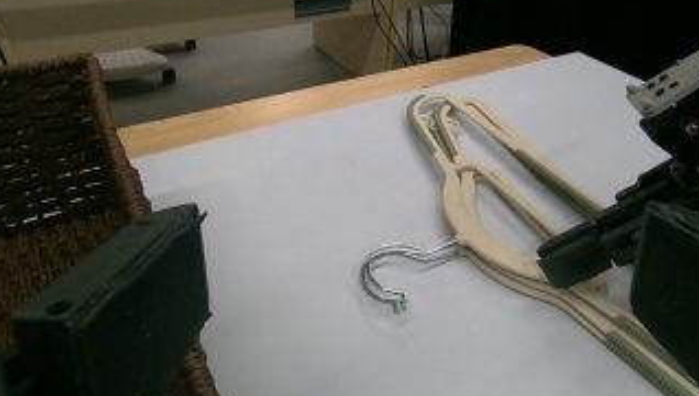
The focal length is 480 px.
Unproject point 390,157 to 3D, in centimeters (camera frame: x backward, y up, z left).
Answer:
(-44.6, 3.8, -3.8)

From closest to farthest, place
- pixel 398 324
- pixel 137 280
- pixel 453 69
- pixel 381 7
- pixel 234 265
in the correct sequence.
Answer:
pixel 137 280
pixel 398 324
pixel 234 265
pixel 453 69
pixel 381 7

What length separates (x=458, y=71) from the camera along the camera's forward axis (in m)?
0.65

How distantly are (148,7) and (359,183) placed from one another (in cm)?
118.7

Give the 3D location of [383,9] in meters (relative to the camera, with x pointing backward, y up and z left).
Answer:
(-1.687, 0.669, -0.122)

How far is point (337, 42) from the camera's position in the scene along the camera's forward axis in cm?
204.8

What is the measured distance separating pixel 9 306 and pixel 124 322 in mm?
285

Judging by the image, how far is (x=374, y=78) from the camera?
627 mm

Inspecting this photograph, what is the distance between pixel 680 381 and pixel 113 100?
6.127 ft

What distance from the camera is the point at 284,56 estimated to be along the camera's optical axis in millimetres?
2114

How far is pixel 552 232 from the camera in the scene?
0.36 metres

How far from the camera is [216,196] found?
1.290 feet

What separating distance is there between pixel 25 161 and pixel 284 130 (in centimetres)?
21.9

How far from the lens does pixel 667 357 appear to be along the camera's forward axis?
0.27 metres

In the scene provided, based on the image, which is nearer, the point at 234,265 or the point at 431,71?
the point at 234,265

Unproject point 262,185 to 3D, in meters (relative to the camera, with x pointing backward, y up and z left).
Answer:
(-0.406, 0.010, 0.073)

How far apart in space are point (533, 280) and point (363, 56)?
5.606 feet

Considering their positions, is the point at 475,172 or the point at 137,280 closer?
the point at 137,280

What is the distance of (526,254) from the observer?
1.153 ft

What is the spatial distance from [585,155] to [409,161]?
0.18 m

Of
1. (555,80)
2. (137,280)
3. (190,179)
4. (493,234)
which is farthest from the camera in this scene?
(555,80)

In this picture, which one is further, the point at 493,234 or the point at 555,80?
the point at 555,80

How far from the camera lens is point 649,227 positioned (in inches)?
3.40
